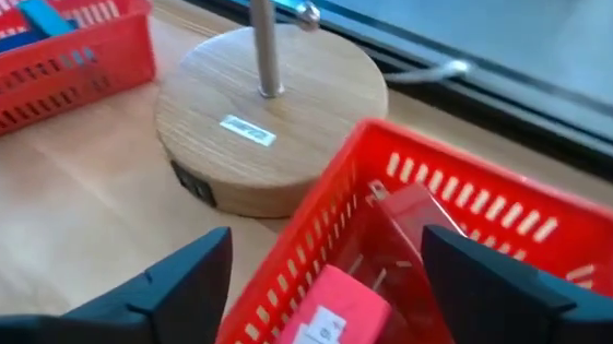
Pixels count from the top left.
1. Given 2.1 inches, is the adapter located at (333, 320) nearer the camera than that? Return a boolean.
false
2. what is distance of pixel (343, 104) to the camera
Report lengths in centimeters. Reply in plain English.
The range from the camera to pixel (343, 104) is 21 centimeters.
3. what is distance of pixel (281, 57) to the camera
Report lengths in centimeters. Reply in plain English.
The camera is separated from pixel (281, 57) by 23 centimeters.
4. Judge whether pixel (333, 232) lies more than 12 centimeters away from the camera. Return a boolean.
true
